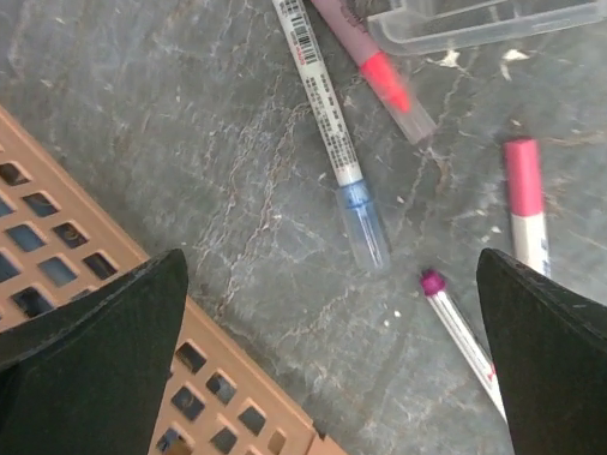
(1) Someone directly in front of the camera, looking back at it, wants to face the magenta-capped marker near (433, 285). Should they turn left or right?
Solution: left
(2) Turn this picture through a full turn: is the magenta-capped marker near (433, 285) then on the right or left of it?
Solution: right
